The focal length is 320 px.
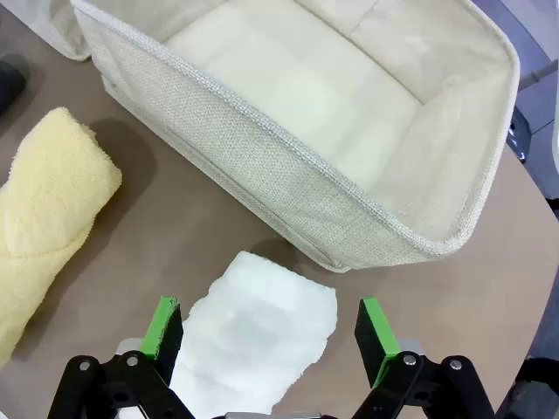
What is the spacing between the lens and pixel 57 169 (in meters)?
0.162

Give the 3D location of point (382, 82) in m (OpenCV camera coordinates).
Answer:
(0.101, -0.132, 0.285)

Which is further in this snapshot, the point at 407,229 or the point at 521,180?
the point at 521,180

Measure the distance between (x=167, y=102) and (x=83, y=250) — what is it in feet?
0.463

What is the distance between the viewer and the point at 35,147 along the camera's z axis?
0.513ft

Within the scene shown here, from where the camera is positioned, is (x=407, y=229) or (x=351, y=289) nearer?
(x=407, y=229)

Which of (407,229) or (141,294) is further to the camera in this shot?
(141,294)

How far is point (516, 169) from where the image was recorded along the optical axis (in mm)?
323

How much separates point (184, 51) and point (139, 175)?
118 millimetres

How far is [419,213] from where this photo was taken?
0.185m

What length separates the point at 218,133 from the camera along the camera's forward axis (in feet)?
0.533

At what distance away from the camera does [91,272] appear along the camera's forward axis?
21.8 centimetres

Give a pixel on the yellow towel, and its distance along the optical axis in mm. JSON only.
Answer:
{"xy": [48, 214], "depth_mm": 164}

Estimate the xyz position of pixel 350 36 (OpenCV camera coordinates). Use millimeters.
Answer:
(71, -182, 281)

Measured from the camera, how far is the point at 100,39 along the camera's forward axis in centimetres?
14.3

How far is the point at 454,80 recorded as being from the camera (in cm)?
25.0

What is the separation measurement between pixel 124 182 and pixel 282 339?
169mm

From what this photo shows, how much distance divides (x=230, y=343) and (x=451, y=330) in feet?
0.764
